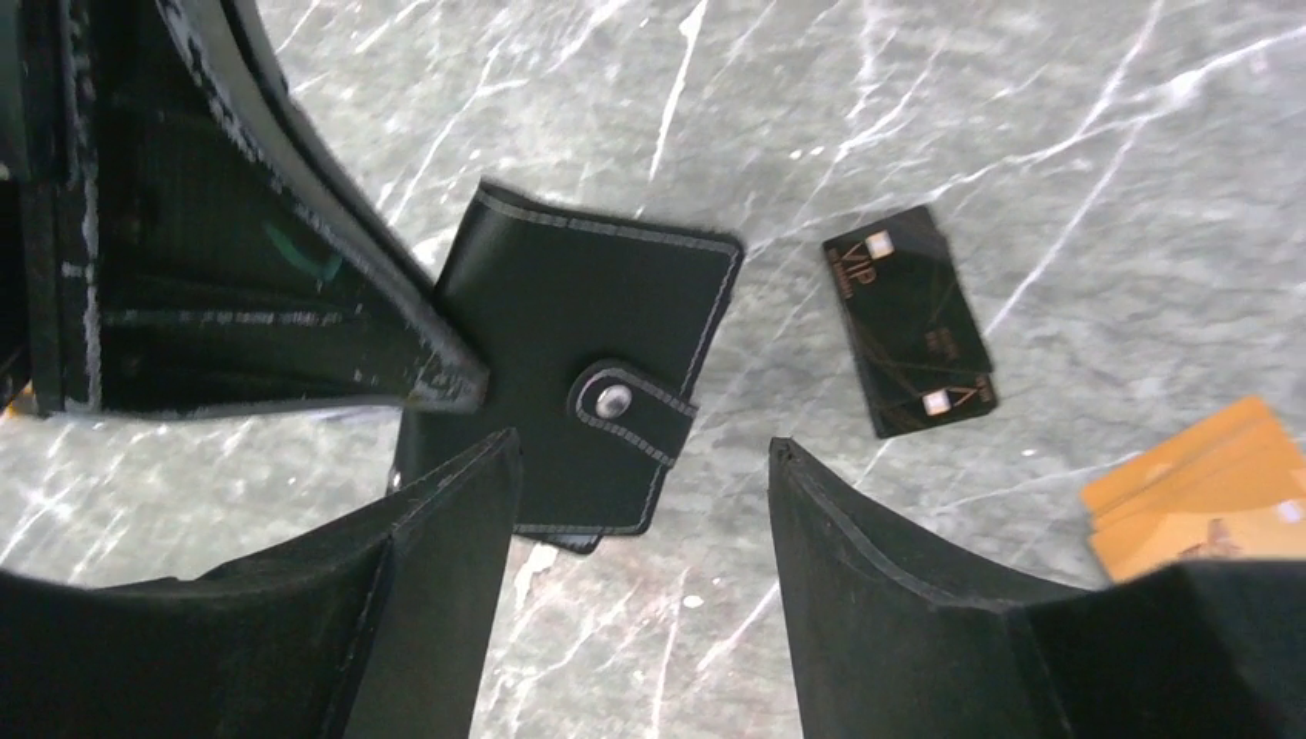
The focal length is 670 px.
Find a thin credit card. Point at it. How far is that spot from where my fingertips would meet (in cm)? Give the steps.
Where the fingertips would meet: pixel (639, 450), depth ≈ 14.9 cm
Thin credit card: pixel (909, 322), depth ≈ 31.4 cm
Forward = object depth - fingertip depth = 31.4 - 14.9 = 16.5 cm
Right of the fingertips ≈ 12.1 cm
Down from the fingertips ≈ -3.9 cm
Distance = √(forward² + right² + down²) = √(16.5² + 12.1² + (-3.9)²) = 20.8 cm
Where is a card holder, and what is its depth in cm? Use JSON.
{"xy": [582, 296], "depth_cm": 17.0}
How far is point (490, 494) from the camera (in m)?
0.124
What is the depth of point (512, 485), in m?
0.142
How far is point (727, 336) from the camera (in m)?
0.335
